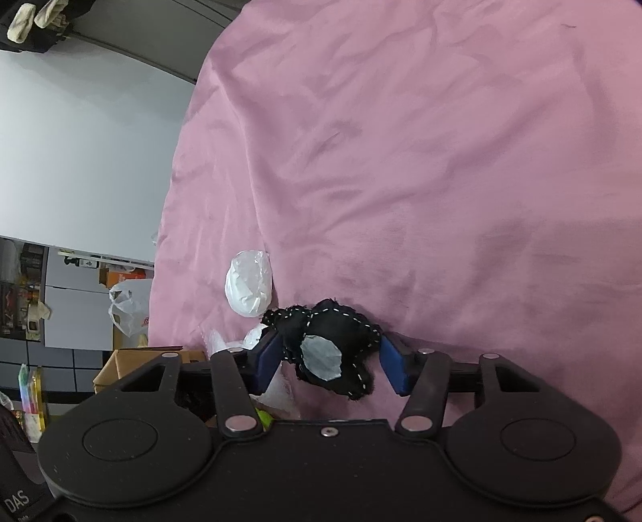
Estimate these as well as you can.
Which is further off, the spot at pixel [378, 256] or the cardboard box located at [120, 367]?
the cardboard box located at [120, 367]

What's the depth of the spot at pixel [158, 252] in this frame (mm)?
355 mm

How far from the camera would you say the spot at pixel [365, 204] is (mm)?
156 mm

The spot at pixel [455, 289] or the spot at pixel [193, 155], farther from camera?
the spot at pixel [193, 155]

